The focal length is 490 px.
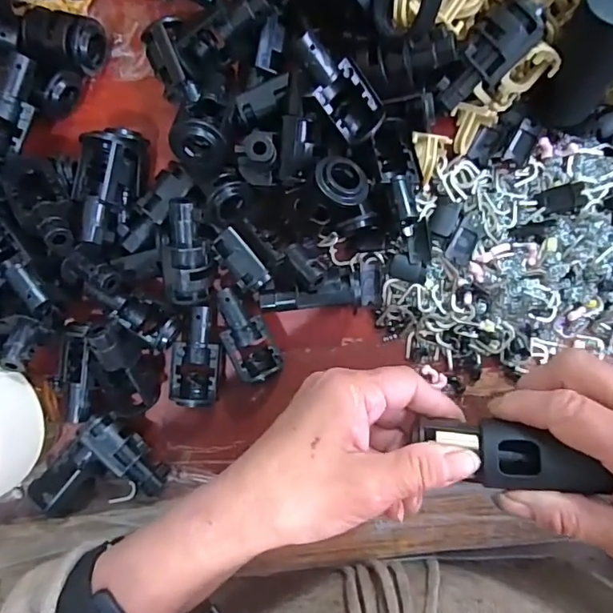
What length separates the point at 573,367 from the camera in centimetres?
21.0

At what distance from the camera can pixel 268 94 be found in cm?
24.5

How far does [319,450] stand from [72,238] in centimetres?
15.4

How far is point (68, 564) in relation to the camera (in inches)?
8.59

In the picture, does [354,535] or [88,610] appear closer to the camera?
[88,610]

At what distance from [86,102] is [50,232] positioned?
0.300 feet

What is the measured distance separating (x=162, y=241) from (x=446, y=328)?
15.8cm

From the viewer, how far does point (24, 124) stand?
0.244 m

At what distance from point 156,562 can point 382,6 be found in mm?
258

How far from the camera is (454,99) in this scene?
0.242 m

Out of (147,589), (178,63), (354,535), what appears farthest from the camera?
(354,535)

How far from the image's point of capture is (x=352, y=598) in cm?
24.1

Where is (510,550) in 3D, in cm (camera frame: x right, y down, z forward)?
(11.6, 13.8, 27.6)

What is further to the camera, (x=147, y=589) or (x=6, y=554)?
(x=6, y=554)

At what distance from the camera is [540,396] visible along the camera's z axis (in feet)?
0.679

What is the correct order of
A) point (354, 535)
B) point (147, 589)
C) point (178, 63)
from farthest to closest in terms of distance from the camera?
1. point (354, 535)
2. point (178, 63)
3. point (147, 589)

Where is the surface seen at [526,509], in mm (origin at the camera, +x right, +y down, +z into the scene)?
(96, 89, 213)

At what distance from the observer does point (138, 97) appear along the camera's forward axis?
275 millimetres

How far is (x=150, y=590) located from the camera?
0.642ft

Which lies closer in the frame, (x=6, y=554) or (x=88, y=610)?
(x=88, y=610)

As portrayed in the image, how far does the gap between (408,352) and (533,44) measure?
0.162 meters

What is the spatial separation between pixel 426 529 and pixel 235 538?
0.125 meters

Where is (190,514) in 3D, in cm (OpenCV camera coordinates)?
(-4.8, 8.6, 20.2)
